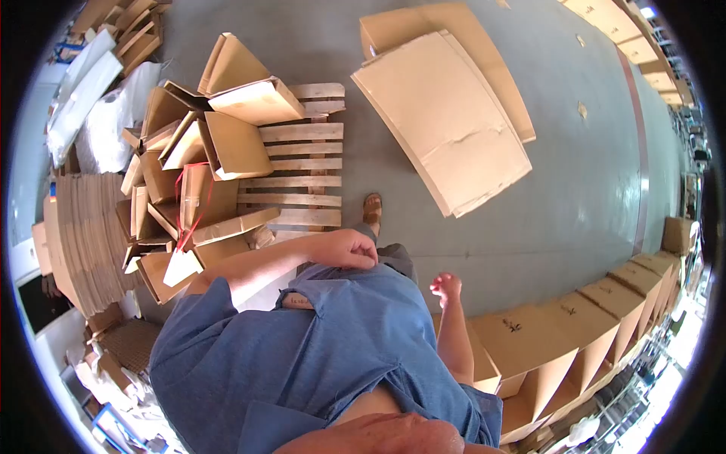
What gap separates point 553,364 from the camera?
3.262ft

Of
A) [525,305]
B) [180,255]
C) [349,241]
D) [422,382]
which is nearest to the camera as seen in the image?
[422,382]

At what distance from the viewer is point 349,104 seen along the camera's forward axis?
48.20 inches

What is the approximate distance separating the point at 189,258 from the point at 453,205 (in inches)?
48.12

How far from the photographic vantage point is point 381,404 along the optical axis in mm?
182

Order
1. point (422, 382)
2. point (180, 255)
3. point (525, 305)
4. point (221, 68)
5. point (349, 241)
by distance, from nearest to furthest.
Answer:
point (422, 382)
point (349, 241)
point (221, 68)
point (180, 255)
point (525, 305)

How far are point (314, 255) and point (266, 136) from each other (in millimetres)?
1055

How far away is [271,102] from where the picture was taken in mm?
807

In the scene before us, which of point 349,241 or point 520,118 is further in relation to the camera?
point 520,118

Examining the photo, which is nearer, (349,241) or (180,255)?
(349,241)

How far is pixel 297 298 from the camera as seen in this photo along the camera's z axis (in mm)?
282

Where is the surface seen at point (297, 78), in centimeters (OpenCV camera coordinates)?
(-36.7, -81.2, 109.3)

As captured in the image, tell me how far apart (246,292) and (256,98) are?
0.720 m

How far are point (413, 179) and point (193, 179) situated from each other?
1218 millimetres

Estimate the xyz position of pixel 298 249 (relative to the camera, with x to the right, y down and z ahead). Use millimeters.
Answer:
(-114, 47, 398)

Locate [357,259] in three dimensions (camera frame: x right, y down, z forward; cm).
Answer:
(-1.0, 6.6, 40.7)

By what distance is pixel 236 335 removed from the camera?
195 mm

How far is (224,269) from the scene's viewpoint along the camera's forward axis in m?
0.358

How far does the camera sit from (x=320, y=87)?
1143mm

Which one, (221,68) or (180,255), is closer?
(221,68)

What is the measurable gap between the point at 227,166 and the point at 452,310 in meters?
0.912

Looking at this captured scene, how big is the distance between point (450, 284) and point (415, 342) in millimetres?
361

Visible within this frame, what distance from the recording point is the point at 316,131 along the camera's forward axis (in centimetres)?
118.6
